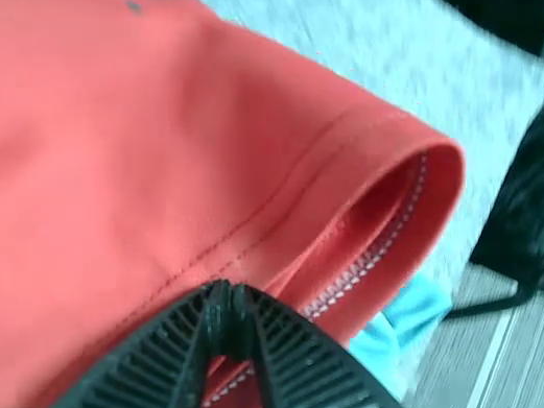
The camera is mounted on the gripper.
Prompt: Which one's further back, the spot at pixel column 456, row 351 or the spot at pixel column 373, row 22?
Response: I think the spot at pixel column 456, row 351.

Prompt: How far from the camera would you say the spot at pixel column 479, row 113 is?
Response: 27.8 cm.

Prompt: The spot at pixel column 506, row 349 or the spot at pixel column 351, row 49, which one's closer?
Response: The spot at pixel column 351, row 49.

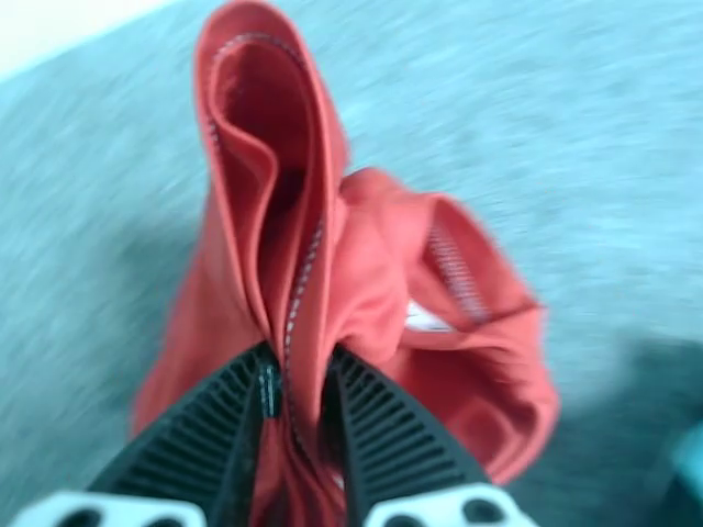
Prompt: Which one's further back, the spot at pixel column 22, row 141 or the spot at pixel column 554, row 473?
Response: I think the spot at pixel column 22, row 141.

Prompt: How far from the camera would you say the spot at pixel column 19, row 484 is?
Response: 23.2 cm.

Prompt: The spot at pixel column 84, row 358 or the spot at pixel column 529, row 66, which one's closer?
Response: The spot at pixel column 84, row 358.

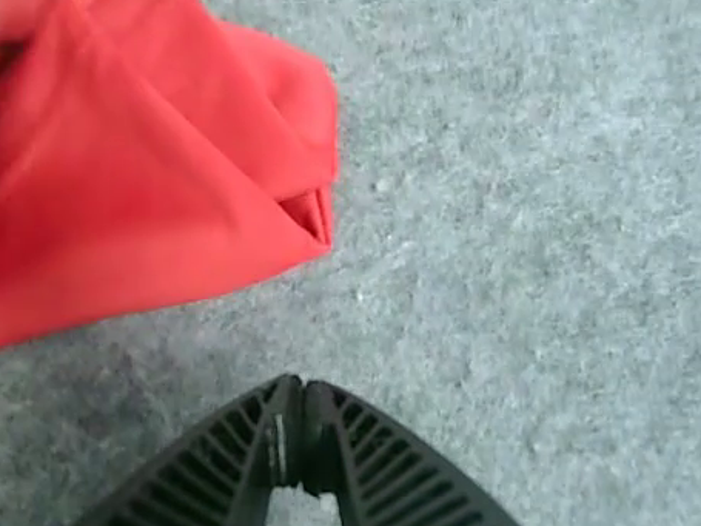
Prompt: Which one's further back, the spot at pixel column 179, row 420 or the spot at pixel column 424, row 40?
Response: I think the spot at pixel column 424, row 40.

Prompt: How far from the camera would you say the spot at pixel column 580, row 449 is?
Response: 18.0 cm.

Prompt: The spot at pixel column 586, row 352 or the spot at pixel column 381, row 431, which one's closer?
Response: The spot at pixel column 381, row 431.

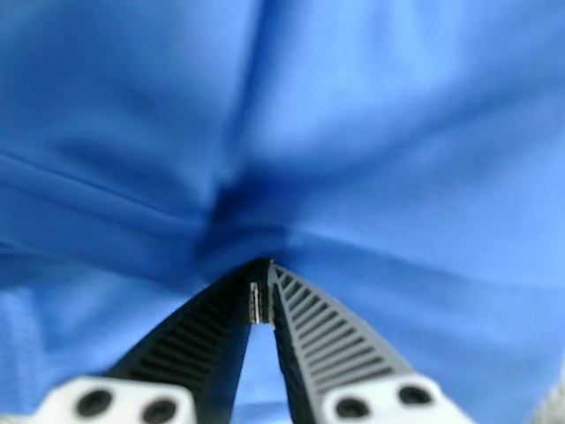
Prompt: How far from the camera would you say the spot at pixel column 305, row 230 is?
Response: 12.7 cm.

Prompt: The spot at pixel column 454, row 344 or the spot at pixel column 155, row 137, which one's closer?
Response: The spot at pixel column 155, row 137.

